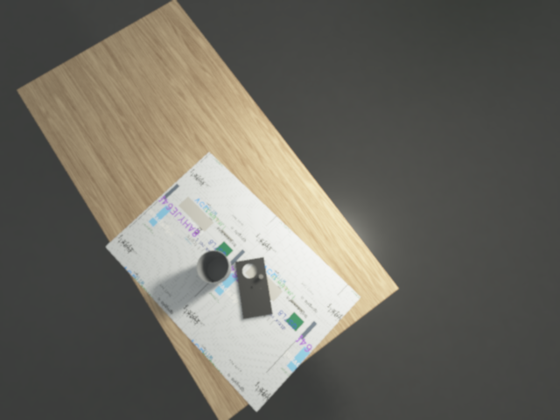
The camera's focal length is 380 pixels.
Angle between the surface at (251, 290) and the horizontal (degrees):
1°
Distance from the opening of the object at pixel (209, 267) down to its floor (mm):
106 millimeters
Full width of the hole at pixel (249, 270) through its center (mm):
45 millimeters
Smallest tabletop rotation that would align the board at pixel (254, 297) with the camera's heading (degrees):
9°
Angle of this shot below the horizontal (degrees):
76°
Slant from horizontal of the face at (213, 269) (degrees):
0°
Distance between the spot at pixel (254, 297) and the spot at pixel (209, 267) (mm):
167 millimeters
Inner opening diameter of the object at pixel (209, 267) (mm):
89 millimeters
